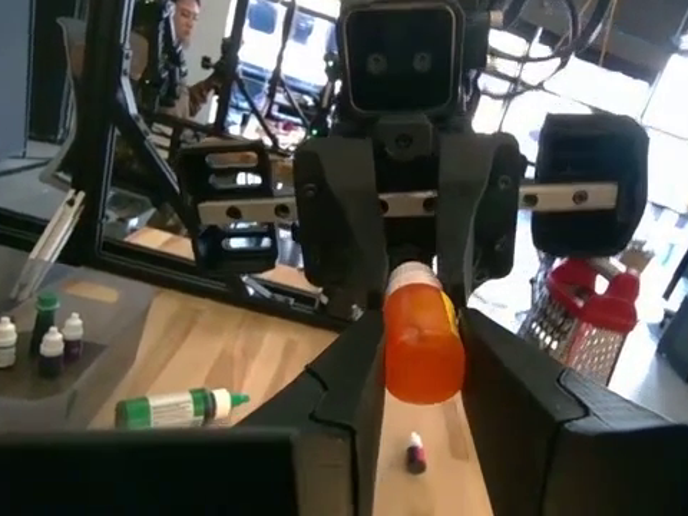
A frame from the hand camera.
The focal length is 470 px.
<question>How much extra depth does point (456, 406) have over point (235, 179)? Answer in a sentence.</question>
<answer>It's 15.5 inches deeper.</answer>
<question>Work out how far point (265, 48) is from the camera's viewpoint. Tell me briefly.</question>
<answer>146.4 inches or so.</answer>
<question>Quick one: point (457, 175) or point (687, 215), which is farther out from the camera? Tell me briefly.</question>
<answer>Probably point (687, 215).</answer>
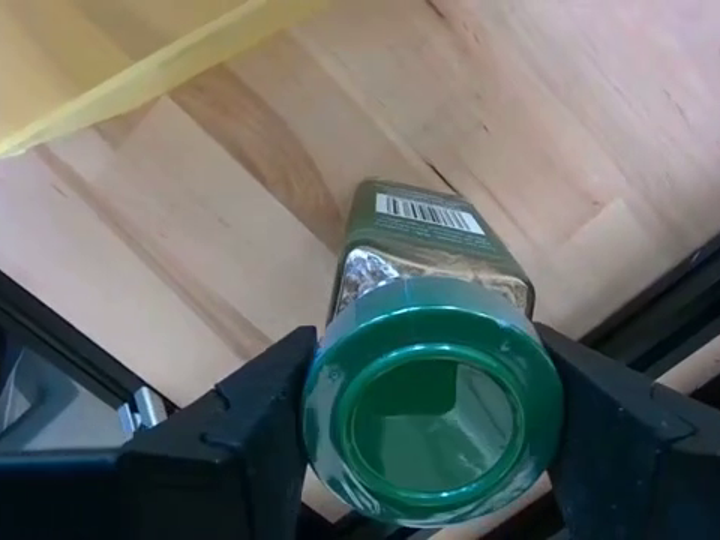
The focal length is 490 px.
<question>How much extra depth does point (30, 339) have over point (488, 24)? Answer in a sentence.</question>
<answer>It's 2.0 inches deeper.</answer>
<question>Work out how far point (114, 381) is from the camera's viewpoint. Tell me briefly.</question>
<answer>8.4 inches or so.</answer>
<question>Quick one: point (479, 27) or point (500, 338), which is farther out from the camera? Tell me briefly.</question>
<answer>Probably point (479, 27).</answer>
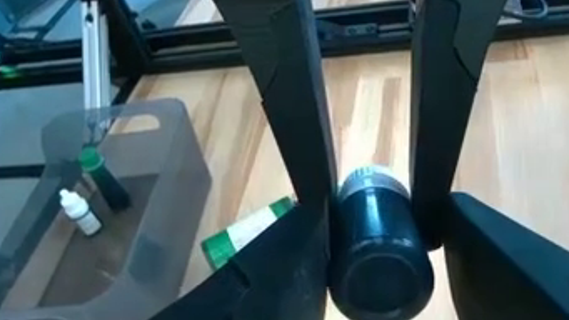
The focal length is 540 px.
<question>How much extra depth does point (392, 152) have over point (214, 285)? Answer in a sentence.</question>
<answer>It's 15.7 inches deeper.</answer>
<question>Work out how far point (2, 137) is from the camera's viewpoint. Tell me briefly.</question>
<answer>94.4 inches or so.</answer>
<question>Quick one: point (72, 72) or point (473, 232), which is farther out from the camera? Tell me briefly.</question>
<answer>Probably point (72, 72).</answer>
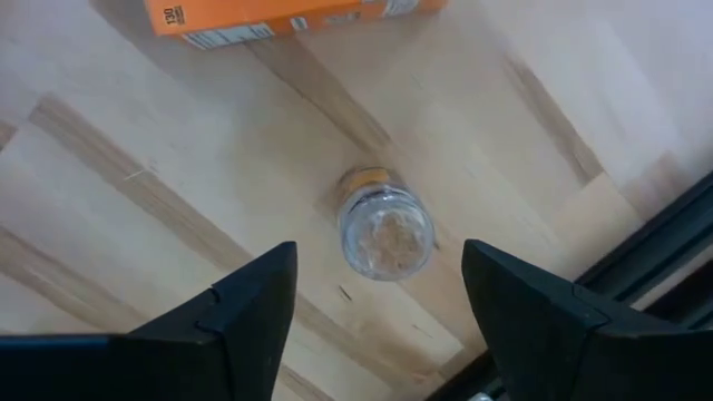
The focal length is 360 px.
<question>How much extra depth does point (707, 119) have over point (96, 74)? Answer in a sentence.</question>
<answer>It's 1.1 inches deeper.</answer>
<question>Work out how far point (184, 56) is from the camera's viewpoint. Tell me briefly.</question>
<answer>6.7 inches or so.</answer>
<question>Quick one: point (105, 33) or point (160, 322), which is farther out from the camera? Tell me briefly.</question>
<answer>Probably point (105, 33).</answer>
